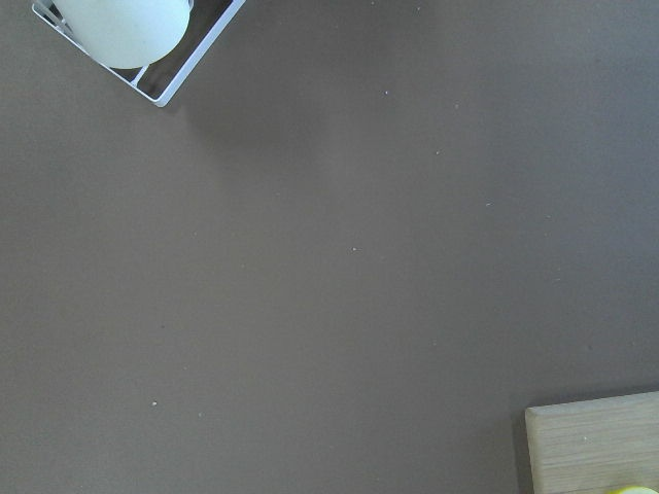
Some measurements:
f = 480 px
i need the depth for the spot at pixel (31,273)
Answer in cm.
about 39.5 cm
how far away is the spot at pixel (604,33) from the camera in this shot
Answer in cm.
about 41.1 cm
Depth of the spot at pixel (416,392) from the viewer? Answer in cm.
about 39.4 cm
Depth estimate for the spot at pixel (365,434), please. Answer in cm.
about 39.2 cm
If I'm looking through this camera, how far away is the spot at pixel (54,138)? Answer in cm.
about 40.1 cm
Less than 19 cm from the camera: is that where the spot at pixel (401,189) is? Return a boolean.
false
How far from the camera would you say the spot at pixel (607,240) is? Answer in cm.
about 40.2 cm
